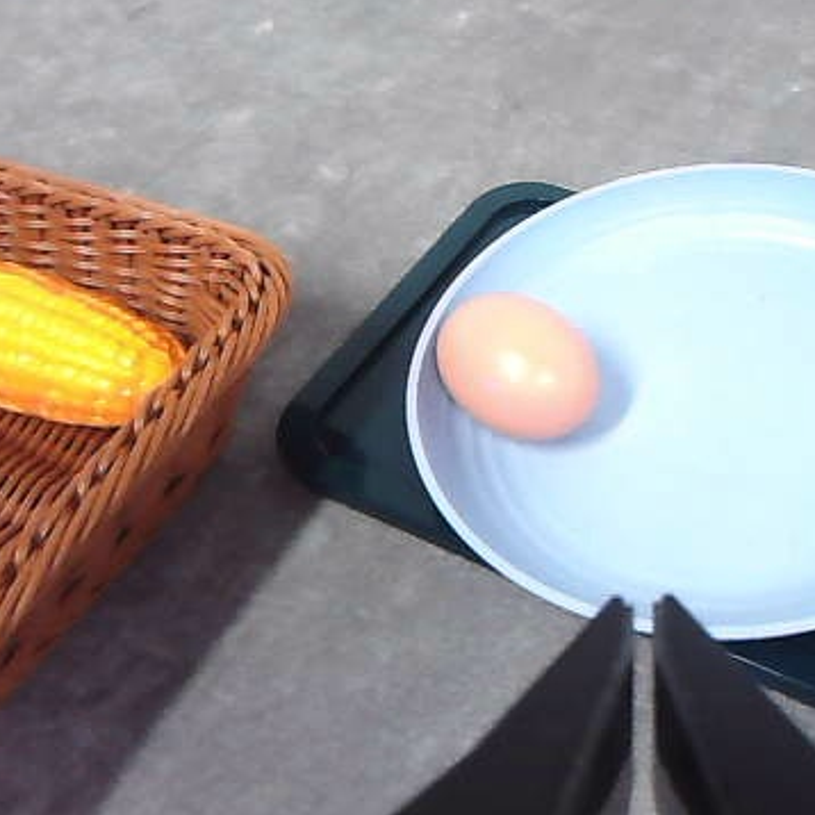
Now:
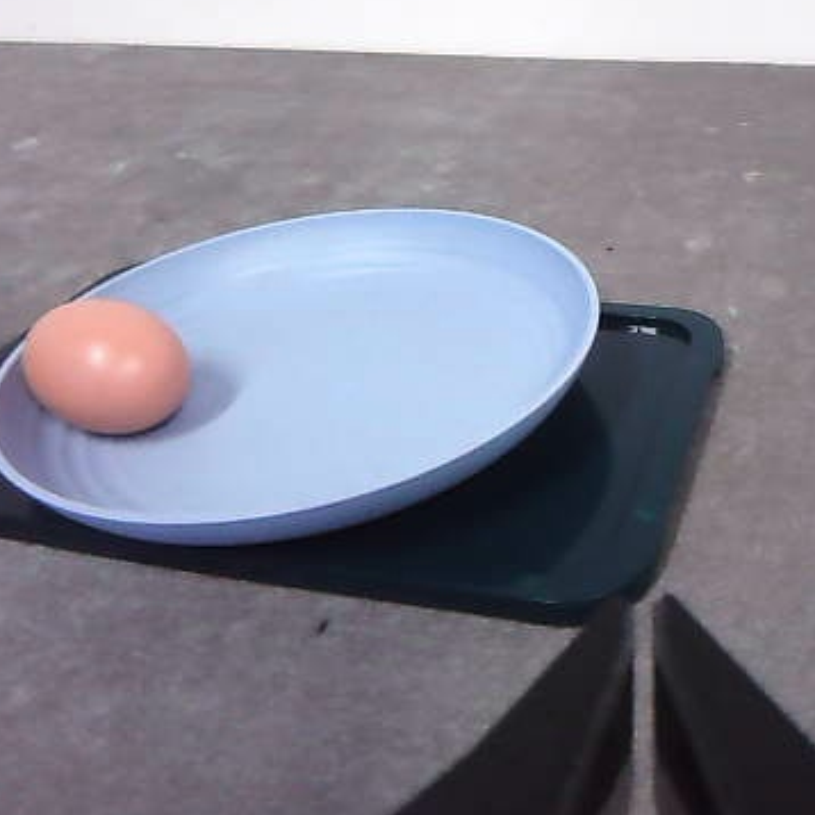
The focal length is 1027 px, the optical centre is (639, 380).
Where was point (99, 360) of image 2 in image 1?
[513, 372]
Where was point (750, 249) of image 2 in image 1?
out of view
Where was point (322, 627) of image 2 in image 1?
hidden
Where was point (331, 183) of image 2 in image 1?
[687, 70]
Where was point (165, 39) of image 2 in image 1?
out of view
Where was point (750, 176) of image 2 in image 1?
out of view
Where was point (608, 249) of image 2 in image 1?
out of view
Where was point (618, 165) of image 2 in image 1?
out of view
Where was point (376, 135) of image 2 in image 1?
out of view
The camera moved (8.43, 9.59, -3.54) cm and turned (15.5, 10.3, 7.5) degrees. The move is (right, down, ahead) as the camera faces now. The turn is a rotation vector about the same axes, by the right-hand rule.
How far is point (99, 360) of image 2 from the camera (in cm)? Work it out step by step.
Same point in image 1: (513, 372)
Lens distortion: small
Corrected for the turn = (513, 372) rotated by (-15.5, -10.3, -7.5) degrees = (329, 693)
Parallax in y = 693 - 360 = 333 px
Pixels from centre = 693 - 380 = 313 px
Depth = (focal length * move down - pixels from centre * move ahead) / parallax = (1027 * 9.59 - 313 * (-3.54)) / 333 = (9848.93 - (-1108.02)) / 333 = 10956.95 / 333 = 32.9 cm
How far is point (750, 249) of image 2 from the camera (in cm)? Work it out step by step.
Same point in image 1: out of view, so can't triangulate
Depth ~ 46.8 cm
